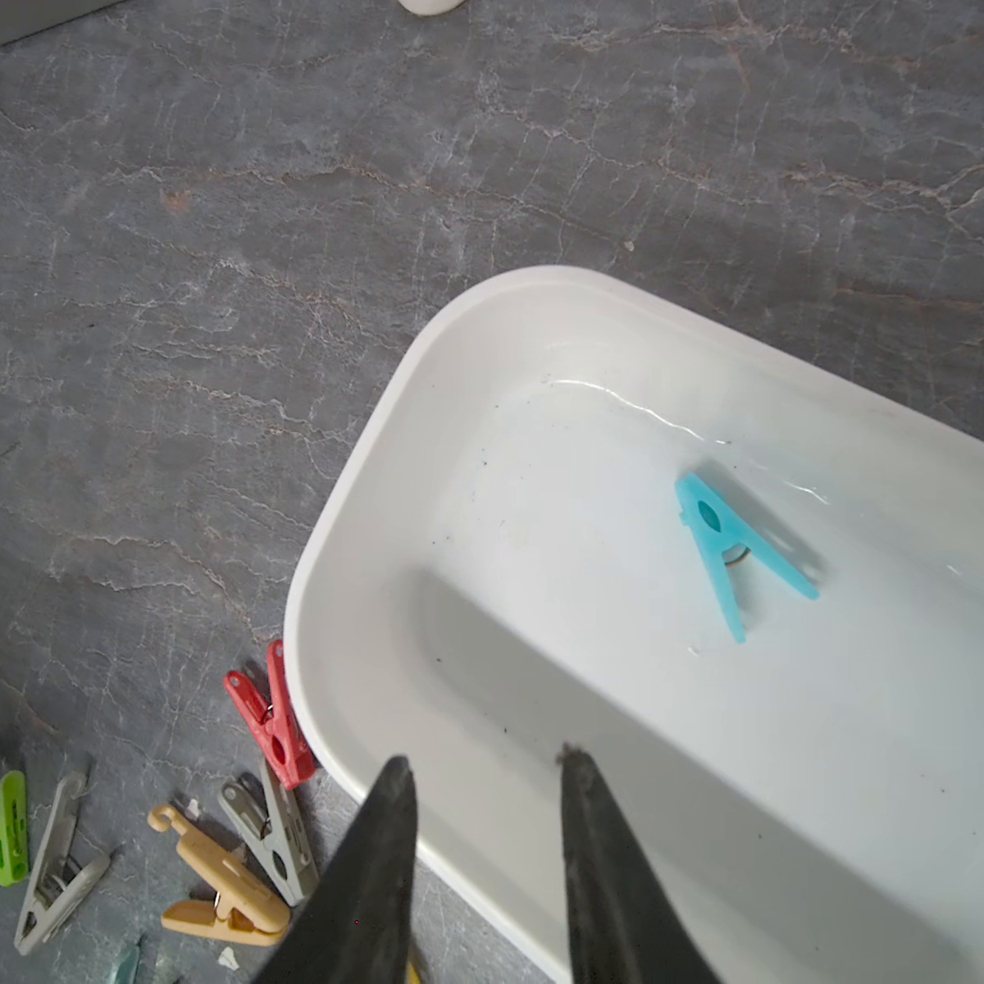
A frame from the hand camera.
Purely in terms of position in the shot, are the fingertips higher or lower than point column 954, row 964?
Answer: Higher
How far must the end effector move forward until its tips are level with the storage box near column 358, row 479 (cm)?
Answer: 9.5cm
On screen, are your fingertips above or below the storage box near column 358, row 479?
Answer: Below
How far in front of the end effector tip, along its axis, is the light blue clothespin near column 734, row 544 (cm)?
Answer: 10.0cm
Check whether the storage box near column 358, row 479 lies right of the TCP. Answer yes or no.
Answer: No
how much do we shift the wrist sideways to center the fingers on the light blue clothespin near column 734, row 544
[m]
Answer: Right 0.087m
